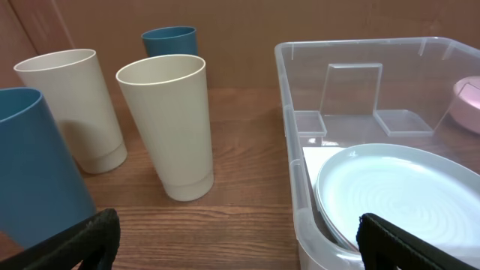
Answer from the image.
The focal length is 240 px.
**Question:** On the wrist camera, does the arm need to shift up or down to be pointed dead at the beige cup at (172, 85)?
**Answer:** Up

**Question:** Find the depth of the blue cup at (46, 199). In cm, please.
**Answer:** Approximately 21.9 centimeters

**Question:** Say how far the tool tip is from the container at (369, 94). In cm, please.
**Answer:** Approximately 42.7 centimeters

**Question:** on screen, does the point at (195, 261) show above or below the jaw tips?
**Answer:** Below

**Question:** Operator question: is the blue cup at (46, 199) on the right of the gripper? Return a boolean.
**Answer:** False

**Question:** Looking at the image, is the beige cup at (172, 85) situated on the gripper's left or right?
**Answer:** Left

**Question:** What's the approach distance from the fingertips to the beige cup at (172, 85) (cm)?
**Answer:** Approximately 14.5 centimeters

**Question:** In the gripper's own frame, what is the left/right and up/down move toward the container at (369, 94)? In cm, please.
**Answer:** 23.1 centimeters to the right, then 5.2 centimeters down

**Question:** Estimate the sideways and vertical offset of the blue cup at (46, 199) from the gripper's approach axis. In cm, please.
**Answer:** 17.7 centimeters to the left, then 7.6 centimeters down

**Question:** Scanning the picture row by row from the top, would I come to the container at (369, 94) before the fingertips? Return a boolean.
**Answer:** True

